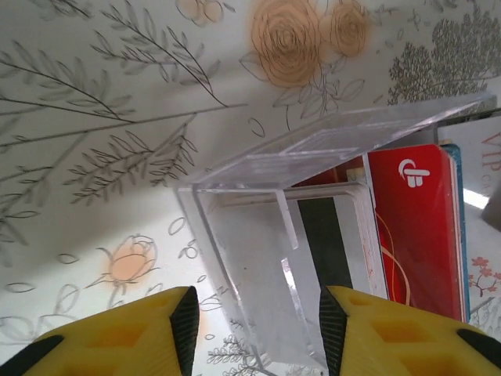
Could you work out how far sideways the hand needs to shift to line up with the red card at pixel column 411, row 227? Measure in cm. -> 5.9 to the right
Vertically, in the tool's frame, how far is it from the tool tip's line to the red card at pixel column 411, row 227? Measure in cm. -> 0.8 up
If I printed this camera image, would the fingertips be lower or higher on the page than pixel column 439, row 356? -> higher
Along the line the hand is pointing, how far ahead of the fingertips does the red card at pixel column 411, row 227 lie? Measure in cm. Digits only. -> 2.9
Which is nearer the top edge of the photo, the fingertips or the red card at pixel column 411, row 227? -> the red card at pixel column 411, row 227
